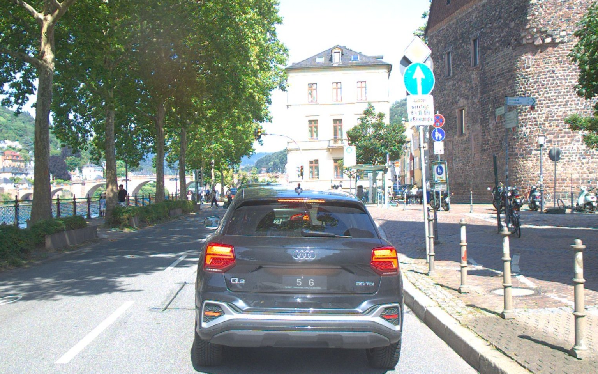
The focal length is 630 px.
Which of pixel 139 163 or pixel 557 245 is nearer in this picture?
pixel 557 245

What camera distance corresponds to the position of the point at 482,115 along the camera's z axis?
4560 centimetres

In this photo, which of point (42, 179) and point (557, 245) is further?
point (42, 179)

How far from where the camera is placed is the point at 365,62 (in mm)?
68752

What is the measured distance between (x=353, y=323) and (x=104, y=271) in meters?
8.25

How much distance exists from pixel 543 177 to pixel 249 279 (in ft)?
98.6

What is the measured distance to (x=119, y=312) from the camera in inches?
302

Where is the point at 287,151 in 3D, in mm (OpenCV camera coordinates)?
(-1241, -3777, 69605)

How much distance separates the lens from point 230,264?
4.94 metres

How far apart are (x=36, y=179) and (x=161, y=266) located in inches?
322

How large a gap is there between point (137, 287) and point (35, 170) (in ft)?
34.5

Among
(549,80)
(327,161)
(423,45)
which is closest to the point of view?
(423,45)

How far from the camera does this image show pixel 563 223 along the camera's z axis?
21475 millimetres

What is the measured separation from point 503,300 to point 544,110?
116 feet

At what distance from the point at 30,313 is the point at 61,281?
3.01 m

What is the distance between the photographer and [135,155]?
48.8 metres

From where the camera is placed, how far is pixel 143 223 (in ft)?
94.6

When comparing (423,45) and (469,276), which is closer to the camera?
(469,276)

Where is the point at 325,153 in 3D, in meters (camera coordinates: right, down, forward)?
(2.91, -3.47, 69.02)

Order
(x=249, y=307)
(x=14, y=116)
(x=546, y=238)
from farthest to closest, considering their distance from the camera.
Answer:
(x=14, y=116), (x=546, y=238), (x=249, y=307)

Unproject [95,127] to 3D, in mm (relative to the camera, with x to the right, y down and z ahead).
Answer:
(-12079, -3386, 37099)

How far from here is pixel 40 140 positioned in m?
18.5

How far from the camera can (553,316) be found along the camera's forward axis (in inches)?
258
